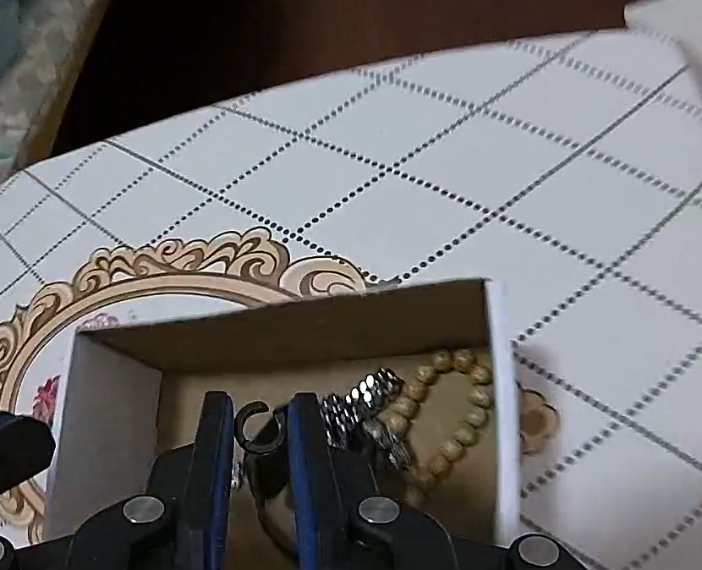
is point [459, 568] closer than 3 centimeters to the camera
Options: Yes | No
No
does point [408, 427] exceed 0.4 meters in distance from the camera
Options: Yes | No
No
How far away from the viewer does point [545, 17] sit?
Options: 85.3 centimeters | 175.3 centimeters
85.3 centimeters
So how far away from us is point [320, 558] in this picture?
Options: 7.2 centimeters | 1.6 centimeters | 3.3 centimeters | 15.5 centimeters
7.2 centimeters
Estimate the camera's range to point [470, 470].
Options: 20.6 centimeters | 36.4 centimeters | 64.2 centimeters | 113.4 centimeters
20.6 centimeters
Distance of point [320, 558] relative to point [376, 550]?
0.9 centimeters
